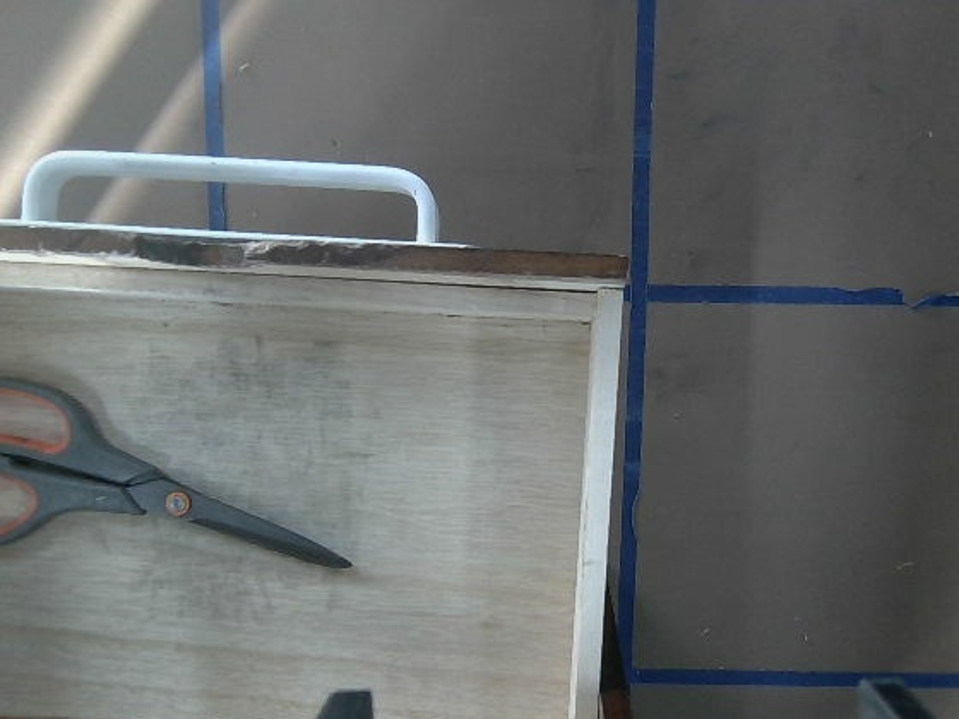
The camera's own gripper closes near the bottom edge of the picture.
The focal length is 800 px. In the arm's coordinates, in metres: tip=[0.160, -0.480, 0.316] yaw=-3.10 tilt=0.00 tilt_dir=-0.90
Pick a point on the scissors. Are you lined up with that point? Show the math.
Scissors: at (120, 488)
Going straight down, the gripper lands at: (586, 519)
Gap right in the image ≈ -0.205 m
Gap up in the image ≈ 0.011 m
Image right, in the arm's axes = (cos(yaw), sin(yaw)) = (cos(-3.10), sin(-3.10)) = (-0.999, -0.042)
Image up, in the arm's axes = (-sin(yaw), cos(yaw)) = (0.042, -0.999)
Move = gap right × image right + gap up × image up = -0.205 × (-0.999, -0.042) + 0.011 × (0.042, -0.999) = (0.205, -0.002) m
Target = tip + move = (0.160, -0.480) + (0.205, -0.002) = (0.365, -0.482) m
Distance to move = √(0.205² + (-0.002)²) = 0.205 m
Lined up (within 0.02 m)? 0.205 ≥ 0.02, so no
